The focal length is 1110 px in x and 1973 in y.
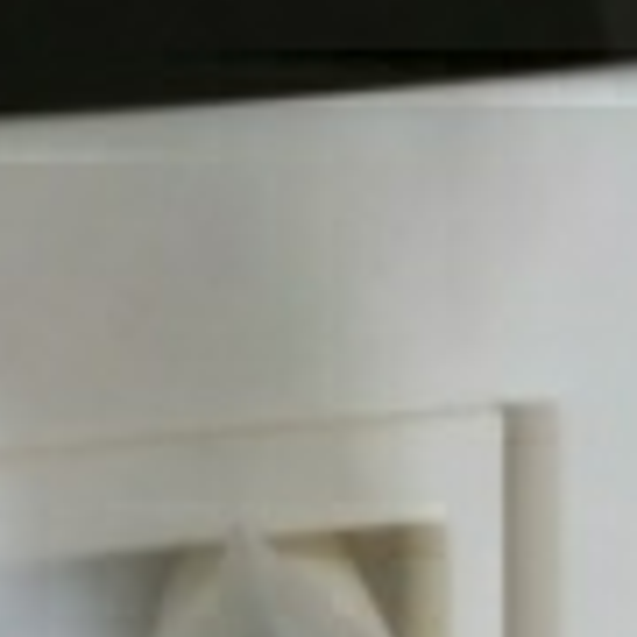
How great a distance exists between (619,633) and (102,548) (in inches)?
2.34

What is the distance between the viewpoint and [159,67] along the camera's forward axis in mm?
140

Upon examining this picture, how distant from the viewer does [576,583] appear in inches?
5.06

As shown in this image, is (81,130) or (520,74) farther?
(520,74)

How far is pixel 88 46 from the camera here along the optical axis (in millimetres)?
138

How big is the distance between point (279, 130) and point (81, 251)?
0.02 meters

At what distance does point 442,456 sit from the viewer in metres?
0.12

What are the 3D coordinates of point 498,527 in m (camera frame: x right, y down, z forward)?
(0.020, 0.013, 0.125)

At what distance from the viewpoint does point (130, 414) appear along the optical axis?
11.8cm

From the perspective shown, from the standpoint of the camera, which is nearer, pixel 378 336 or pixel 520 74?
pixel 378 336

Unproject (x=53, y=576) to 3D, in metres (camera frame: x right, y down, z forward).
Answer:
(-0.034, 0.018, 0.140)

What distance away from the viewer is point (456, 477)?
12.4cm

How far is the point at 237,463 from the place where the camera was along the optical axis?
12.0 centimetres

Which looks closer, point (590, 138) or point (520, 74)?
point (590, 138)

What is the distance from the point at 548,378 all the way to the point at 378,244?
0.02m

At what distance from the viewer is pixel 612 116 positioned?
0.13m

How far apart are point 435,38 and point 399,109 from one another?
27 mm

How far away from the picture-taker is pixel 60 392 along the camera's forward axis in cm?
11.6

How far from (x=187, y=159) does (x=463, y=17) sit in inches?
1.79

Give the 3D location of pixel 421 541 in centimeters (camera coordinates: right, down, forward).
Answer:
(1.1, 1.4, 12.5)

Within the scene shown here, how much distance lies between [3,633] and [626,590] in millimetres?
76
